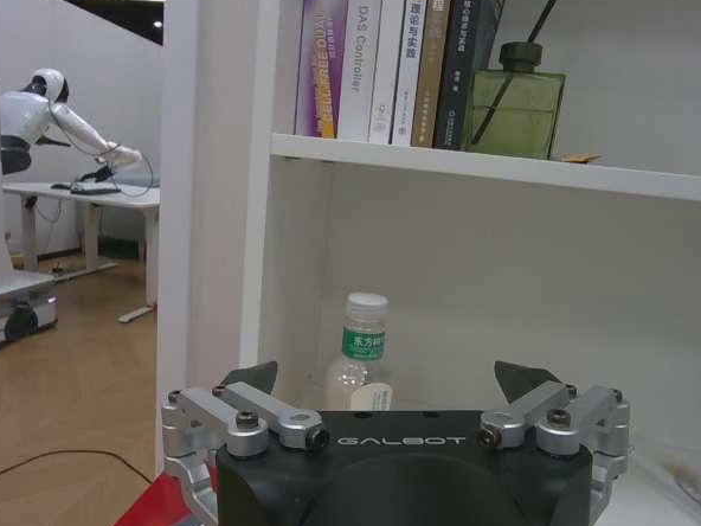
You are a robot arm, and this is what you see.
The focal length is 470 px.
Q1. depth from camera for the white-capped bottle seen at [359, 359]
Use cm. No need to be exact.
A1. 44 centimeters

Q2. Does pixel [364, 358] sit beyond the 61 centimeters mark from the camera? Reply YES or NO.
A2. NO

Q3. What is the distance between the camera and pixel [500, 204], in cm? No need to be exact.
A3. 60 centimeters

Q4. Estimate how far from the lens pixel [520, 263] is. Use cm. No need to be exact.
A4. 61 centimeters

